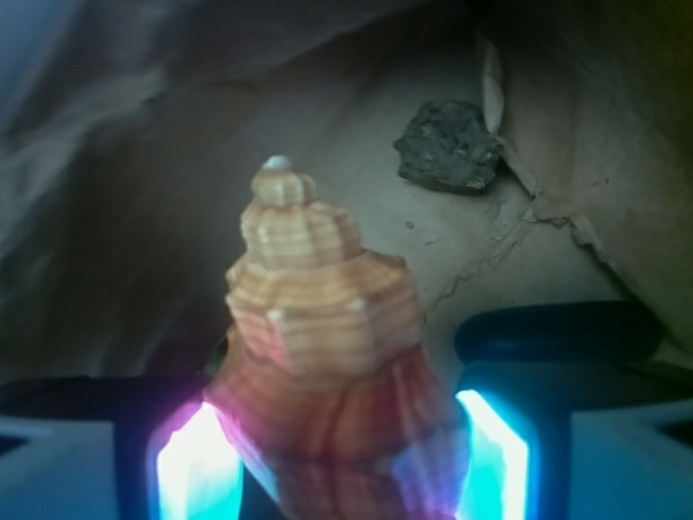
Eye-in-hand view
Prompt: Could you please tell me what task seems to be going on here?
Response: A gripper seems to be picking up or holding a spiral shell.

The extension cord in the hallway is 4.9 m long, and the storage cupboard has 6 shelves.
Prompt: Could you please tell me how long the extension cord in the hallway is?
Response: The extension cord in the hallway is 4.9 m long.

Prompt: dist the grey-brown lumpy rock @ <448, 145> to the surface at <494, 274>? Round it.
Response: Looks like 2 inches.

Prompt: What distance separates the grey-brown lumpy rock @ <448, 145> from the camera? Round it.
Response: I'd say 5 inches.

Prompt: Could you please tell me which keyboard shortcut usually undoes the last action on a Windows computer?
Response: Ctrl+Z

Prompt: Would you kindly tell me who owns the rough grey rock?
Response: I can't tell from the photo.

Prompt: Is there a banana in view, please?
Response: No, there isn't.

